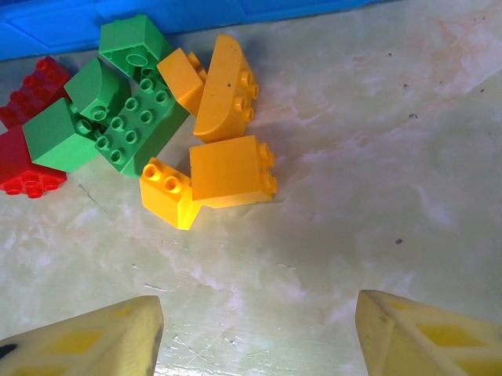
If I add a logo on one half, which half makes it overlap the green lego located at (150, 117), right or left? left
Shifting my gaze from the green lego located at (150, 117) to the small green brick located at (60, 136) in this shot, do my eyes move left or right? left
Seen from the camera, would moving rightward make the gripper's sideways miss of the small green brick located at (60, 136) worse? yes
